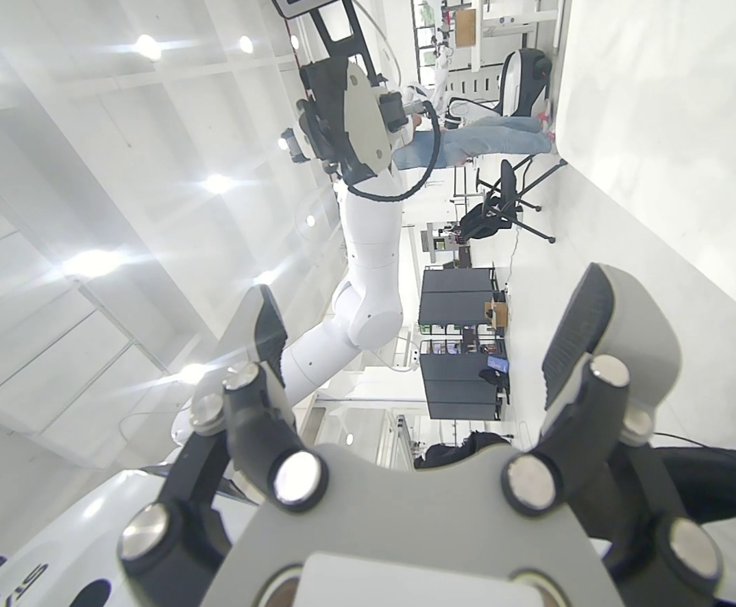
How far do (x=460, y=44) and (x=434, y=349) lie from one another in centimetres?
358.8

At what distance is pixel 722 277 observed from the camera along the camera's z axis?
152 millimetres

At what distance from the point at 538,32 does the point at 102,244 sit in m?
4.742

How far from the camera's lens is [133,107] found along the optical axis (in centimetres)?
369.3

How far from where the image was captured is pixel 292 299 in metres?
5.983

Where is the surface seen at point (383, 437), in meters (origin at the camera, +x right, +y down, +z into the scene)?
(0.365, 2.478, 6.183)

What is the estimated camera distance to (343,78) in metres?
0.149

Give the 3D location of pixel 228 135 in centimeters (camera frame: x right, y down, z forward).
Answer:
(-205.0, -255.3, 467.0)

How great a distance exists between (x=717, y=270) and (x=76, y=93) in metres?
4.850

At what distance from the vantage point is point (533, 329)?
3.016m

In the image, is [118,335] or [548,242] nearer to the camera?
[548,242]

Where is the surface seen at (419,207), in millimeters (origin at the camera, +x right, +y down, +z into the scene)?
(985, -1819, 5505)

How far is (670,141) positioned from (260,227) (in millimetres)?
5550

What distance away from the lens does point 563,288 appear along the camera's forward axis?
7.004ft

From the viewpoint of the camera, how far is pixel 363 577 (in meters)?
0.056

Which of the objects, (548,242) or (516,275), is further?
(516,275)

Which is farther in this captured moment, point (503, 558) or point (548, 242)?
point (548, 242)

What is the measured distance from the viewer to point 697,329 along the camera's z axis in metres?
0.917

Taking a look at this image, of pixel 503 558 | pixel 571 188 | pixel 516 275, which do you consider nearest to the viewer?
pixel 503 558

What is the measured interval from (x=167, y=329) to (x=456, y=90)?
4576 millimetres

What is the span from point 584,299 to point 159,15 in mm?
5832

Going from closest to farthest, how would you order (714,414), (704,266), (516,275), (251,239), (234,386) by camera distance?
(234,386)
(704,266)
(714,414)
(516,275)
(251,239)

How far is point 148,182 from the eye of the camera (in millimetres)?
3886
